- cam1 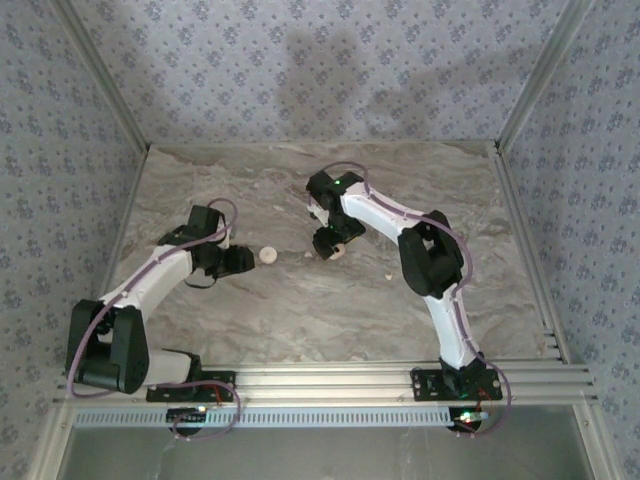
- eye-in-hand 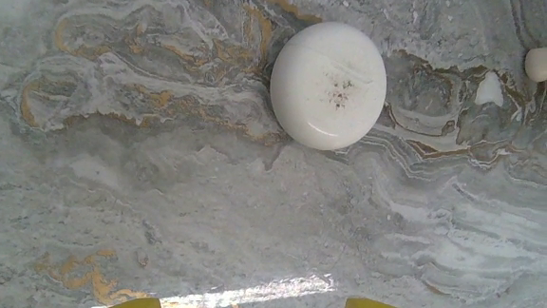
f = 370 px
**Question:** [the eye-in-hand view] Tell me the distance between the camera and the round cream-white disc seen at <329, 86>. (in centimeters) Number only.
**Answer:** 13.9

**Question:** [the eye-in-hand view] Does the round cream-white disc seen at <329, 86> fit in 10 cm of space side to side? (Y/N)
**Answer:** Y

